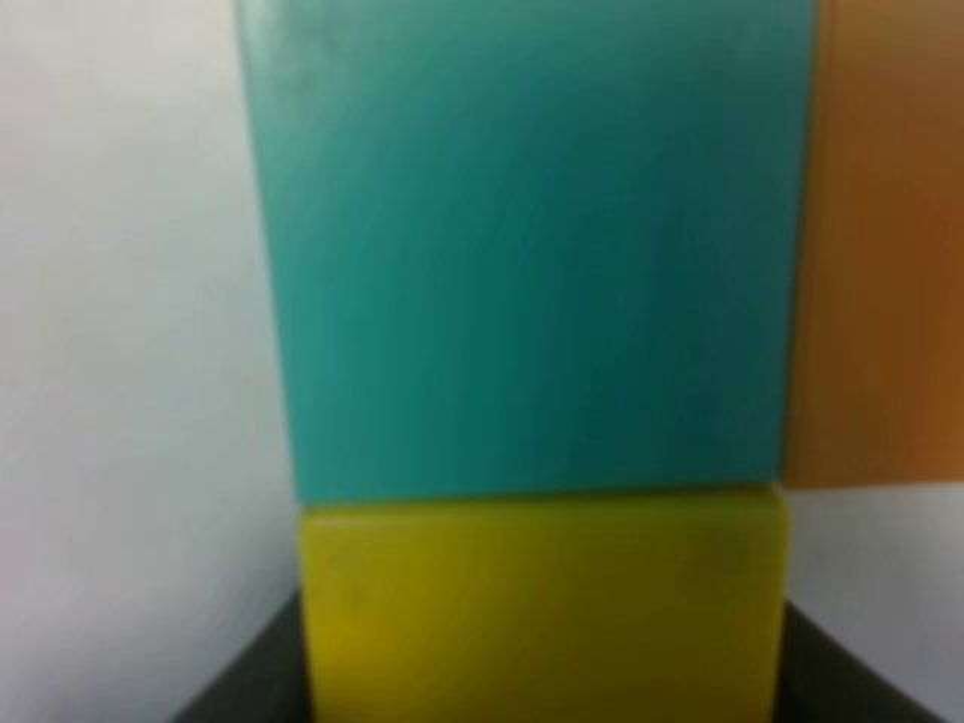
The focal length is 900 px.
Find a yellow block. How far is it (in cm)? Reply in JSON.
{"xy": [618, 609], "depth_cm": 8.4}
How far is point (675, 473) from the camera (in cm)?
8.1
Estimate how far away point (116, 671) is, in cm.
8.9
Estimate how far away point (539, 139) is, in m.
0.072
